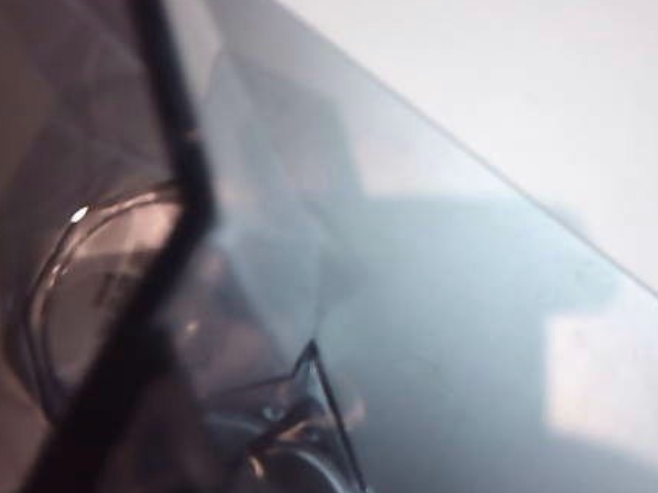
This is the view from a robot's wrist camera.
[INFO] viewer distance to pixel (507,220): 16.2 cm.
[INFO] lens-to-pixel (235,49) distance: 17.5 cm.
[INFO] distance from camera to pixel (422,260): 16.3 cm.
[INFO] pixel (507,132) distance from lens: 16.9 cm.
